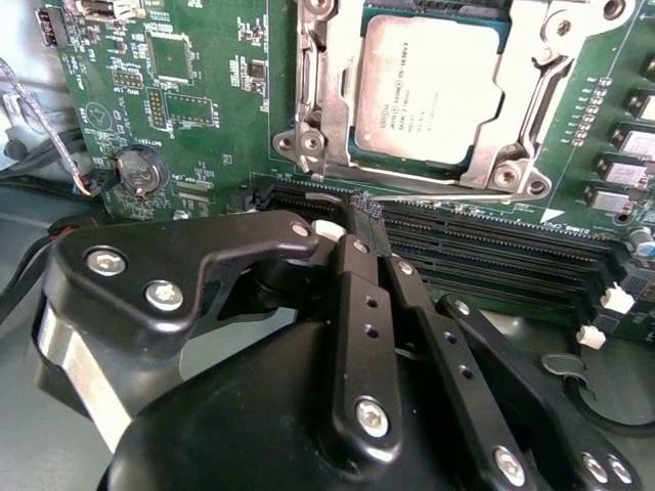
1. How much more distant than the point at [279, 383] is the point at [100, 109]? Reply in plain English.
Close to 10.0cm.
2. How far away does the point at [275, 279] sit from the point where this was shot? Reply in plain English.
The camera is 11.0cm from the point at [275, 279].
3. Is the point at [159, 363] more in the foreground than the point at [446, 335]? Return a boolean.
True
